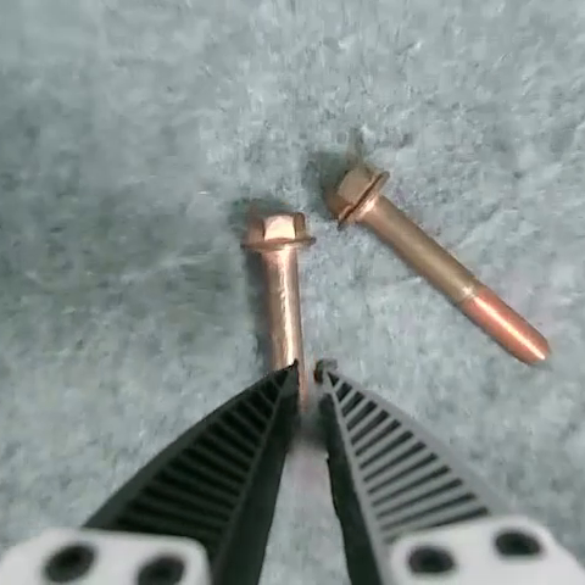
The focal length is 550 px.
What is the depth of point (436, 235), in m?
0.160
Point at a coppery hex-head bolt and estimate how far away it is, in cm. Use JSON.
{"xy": [274, 237], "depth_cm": 15.0}
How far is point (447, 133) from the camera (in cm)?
15.8
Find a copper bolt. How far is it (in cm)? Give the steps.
Pixel: (358, 201)
Edges: (343, 179), (495, 339)
Size in pixels = √((495 − 343)² + (339 − 179)²) = 221 px
True size ≈ 6.2 cm
Depth = focal length × true size ÷ size in pixels = 550 × 6.2 ÷ 221 = 15.4 cm
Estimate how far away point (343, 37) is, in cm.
15.8
